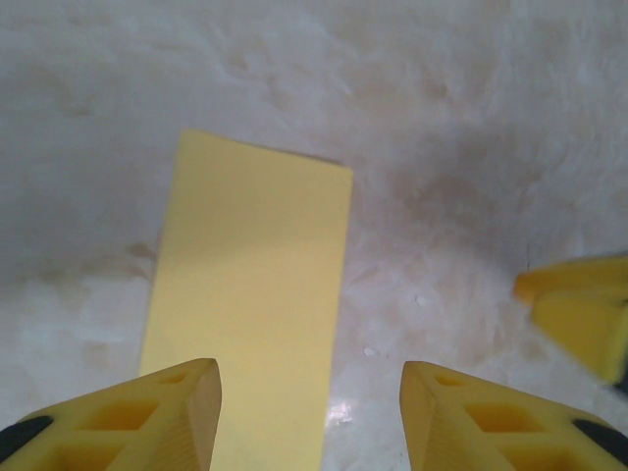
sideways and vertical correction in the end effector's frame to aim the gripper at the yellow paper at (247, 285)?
Left 3.3 centimeters / down 4.0 centimeters
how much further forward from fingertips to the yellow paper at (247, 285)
10.5 centimeters
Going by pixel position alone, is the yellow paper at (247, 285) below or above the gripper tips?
Above
